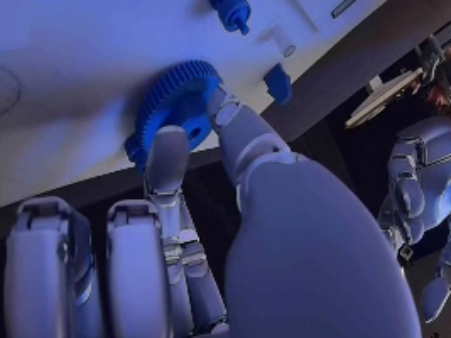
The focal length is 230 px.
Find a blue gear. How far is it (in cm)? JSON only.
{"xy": [179, 97], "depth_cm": 11.8}
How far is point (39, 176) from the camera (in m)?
0.110
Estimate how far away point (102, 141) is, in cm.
12.8
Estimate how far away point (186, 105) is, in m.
0.122
